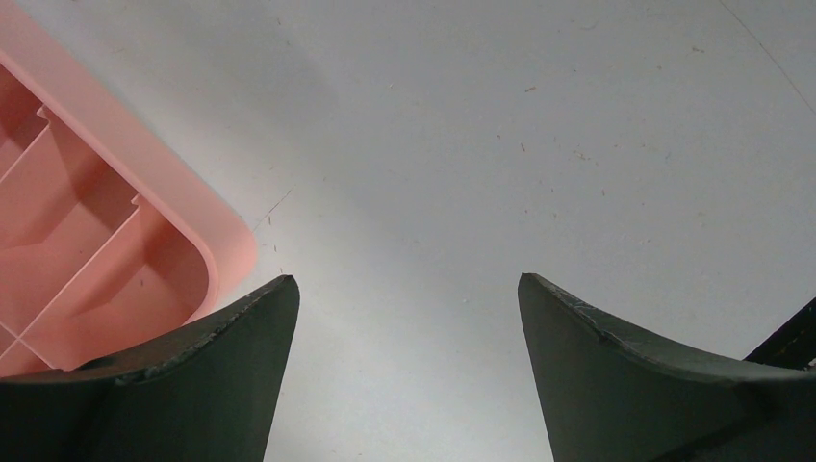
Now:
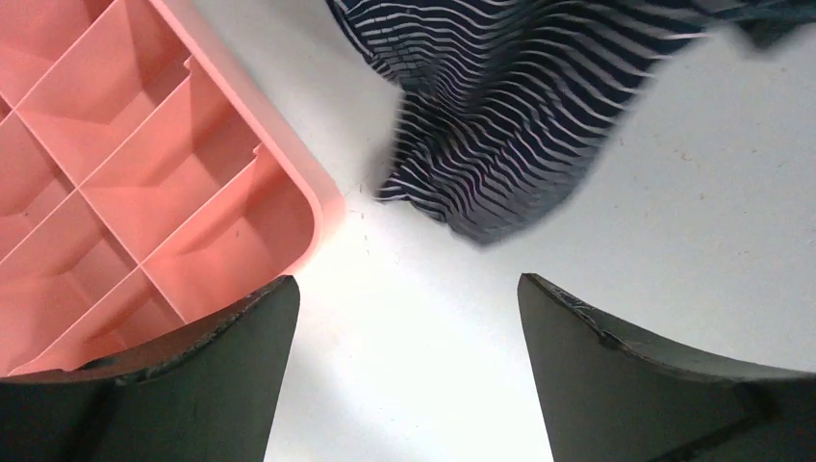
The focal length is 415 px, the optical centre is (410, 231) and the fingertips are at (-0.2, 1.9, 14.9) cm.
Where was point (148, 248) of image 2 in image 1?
[29, 315]
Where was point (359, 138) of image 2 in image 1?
[261, 167]
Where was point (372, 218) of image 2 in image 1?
[285, 249]
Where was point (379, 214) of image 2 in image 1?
[293, 244]
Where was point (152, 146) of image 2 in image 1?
[24, 200]
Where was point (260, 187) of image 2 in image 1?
[156, 232]
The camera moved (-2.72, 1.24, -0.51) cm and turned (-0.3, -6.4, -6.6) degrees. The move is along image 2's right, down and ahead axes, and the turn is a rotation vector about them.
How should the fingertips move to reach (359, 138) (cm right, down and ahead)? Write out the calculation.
In image 1: (261, 167)
Lens distortion: small
With the camera's turn undone = (261, 167) rotated by (0.3, 6.4, 6.6) degrees = (319, 153)
Shift in x = 319 - 359 = -40 px
Pixels from centre = 319 - 410 = -91 px
Depth = (focal length * move right - pixels from centre * move ahead) / shift = (415 * (-2.72) - (-91) * (-0.51)) / (-40) = (-1128.8 - 46.41) / (-40) = -1175.21 / (-40) = 29.4 cm
Right of the camera = (x - centre x) * depth / focal length = (359 - 410) * 29.4 / 415 = -3.6 cm
Down from the camera = (y - centre y) * depth / focal length = (138 - 231) * 29.4 / 415 = -6.6 cm
Offset = (right, down, depth) - fingertips = (-3.6, -6.6, 29.4) - (-0.2, 1.9, 14.9) = (-3.4, -8.5, 14.5) cm
Between the fingers? no
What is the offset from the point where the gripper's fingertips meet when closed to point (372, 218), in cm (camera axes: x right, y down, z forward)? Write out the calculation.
In image 1: (285, 249)
Lens distortion: small
With the camera's turn undone = (285, 249) rotated by (0.3, 6.4, 6.6) degrees = (333, 235)
Shift in x = 333 - 372 = -39 px
Pixels from centre = 333 - 410 = -77 px
Depth = (focal length * move right - pixels from centre * move ahead) / shift = (415 * (-2.72) - (-77) * (-0.51)) / (-39) = (-1128.8 - 39.27) / (-39) = -1168.07 / (-39) = 30.0 cm
Right of the camera = (x - centre x) * depth / focal length = (372 - 410) * 30.0 / 415 = -2.7 cm
Down from the camera = (y - centre y) * depth / focal length = (218 - 231) * 30.0 / 415 = -0.9 cm
Offset = (right, down, depth) - fingertips = (-2.7, -0.9, 30.0) - (-0.2, 1.9, 14.9) = (-2.5, -2.8, 15.1) cm
Between the fingers? no
